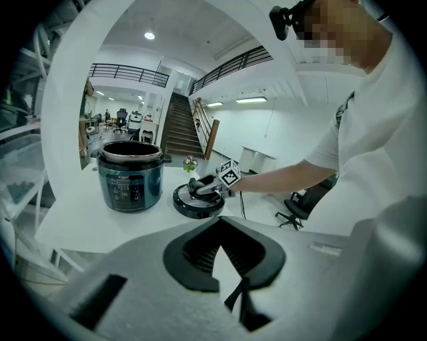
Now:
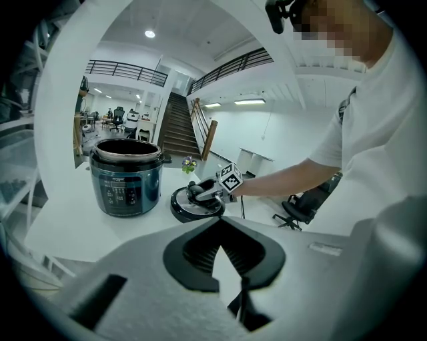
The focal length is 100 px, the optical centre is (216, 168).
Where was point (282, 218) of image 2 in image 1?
[285, 216]
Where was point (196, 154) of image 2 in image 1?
[199, 153]
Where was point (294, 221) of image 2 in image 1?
[297, 219]
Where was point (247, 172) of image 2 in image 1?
[250, 171]
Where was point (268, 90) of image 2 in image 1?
[269, 88]
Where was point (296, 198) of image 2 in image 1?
[299, 196]
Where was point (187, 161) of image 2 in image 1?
[187, 160]
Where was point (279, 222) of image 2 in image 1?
[282, 220]
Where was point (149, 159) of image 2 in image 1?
[150, 159]
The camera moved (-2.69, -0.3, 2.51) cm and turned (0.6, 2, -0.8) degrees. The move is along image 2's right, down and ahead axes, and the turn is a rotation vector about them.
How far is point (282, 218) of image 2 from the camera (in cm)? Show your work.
Match in image 1: (285, 216)
Lens distortion: too large to triangulate
Depth by eye ≈ 165.3 cm
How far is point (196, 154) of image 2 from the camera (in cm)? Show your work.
Match in image 1: (199, 153)
Lens distortion: small
Corrected for the turn = (199, 153) rotated by (-0.6, -2, 0.8) degrees = (196, 154)
Parallax in x = 196 - 196 = 0 px, too small to triangulate
Depth by eye ≈ 323.8 cm
